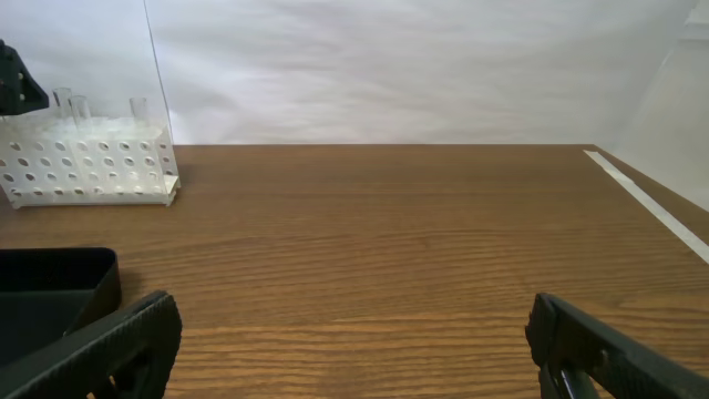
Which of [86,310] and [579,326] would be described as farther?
[86,310]

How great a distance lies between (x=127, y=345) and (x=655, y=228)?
58.4 centimetres

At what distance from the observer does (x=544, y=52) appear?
593 millimetres

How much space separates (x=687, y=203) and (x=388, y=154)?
445mm

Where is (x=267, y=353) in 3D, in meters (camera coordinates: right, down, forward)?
(-0.067, 0.117, 0.283)

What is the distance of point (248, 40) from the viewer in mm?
533

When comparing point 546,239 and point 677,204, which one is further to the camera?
point 677,204

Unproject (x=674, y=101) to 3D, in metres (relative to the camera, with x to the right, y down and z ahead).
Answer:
(0.550, -0.174, 0.616)

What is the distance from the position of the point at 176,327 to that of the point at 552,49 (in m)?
0.68

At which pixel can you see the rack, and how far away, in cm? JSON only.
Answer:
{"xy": [90, 167], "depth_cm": 40.6}

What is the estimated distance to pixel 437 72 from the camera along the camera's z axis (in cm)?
58.8

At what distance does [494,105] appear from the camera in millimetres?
633

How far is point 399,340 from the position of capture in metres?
0.30

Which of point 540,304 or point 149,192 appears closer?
point 540,304

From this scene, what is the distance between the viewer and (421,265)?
38.0 centimetres

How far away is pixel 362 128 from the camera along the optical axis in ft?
2.06

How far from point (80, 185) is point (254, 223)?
0.20 meters

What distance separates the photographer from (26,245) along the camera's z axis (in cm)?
37.3
